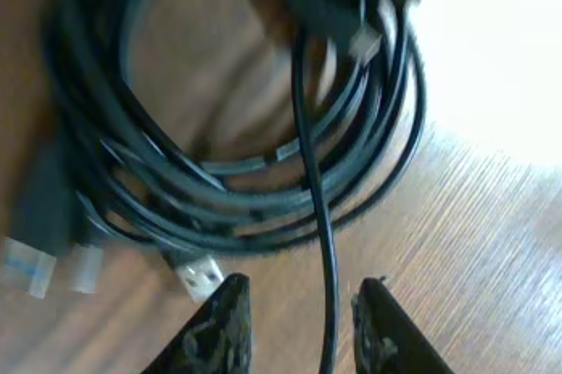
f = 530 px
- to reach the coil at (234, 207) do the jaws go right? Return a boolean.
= false
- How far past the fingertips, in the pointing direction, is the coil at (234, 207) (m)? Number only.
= 0.06
